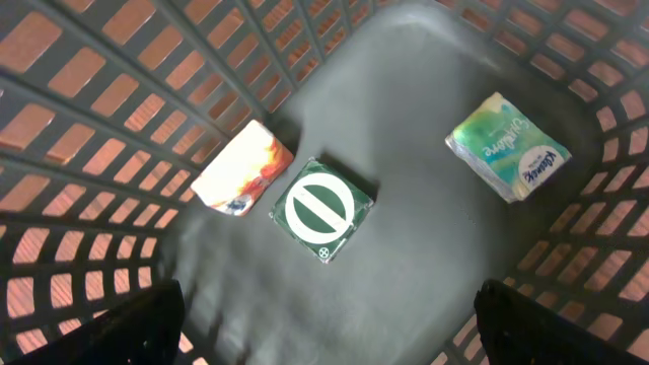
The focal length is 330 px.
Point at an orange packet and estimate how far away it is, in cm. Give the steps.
Position in the image: (243, 166)
Endpoints: (210, 207), (275, 137)
Size in the image = sqrt((275 - 210)**2 + (207 - 137)**2) = 96 px
True size ~ 7.3 cm
Depth = focal length * true size / size in the image = 330 * 7.3 / 96 = 25.1 cm
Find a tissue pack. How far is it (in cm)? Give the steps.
Position in the image: (507, 147)
Endpoints: (471, 113), (544, 182)
Size in the image = sqrt((544 - 471)**2 + (182 - 113)**2) = 100 px
True size ~ 7.3 cm
Depth = focal length * true size / size in the image = 330 * 7.3 / 100 = 24.1 cm
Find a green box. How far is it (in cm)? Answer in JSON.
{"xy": [321, 207], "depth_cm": 26.3}
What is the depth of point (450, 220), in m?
0.268
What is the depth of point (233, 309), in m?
0.284
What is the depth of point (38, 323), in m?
0.190
